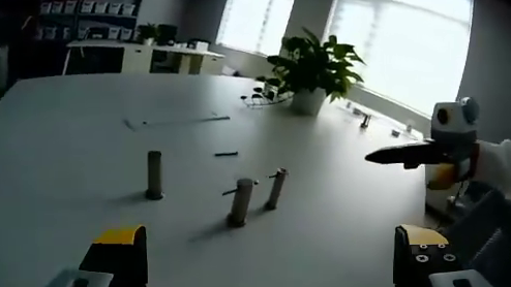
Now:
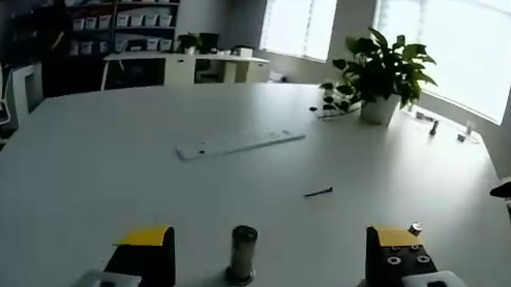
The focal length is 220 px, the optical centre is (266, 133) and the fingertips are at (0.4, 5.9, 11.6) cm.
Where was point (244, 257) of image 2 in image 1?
[158, 184]
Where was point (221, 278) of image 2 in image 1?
[143, 196]
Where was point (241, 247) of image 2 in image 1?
[154, 171]
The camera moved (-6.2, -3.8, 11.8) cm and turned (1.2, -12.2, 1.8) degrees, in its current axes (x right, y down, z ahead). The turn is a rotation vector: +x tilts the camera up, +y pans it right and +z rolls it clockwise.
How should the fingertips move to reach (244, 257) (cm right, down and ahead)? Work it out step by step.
In image 1: (158, 184)
Lens distortion: too large to triangulate
Estimated depth ≈ 14.6 cm
Right of the camera ≈ -1.6 cm
Down from the camera ≈ 9.3 cm
Offset = (right, down, depth) - fingertips = (-1.6, 9.3, 14.6) - (0.4, 5.9, 11.6) = (-2.0, 3.4, 3.0) cm
Between the fingers? no
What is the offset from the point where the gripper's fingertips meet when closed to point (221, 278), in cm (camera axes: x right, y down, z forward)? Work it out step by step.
In image 1: (143, 196)
Lens distortion: too large to triangulate
Estimated depth ≈ 16.5 cm
Right of the camera ≈ -4.0 cm
Down from the camera ≈ 13.2 cm
Offset = (right, down, depth) - fingertips = (-4.0, 13.2, 16.5) - (0.4, 5.9, 11.6) = (-4.4, 7.3, 4.9) cm
Between the fingers? no
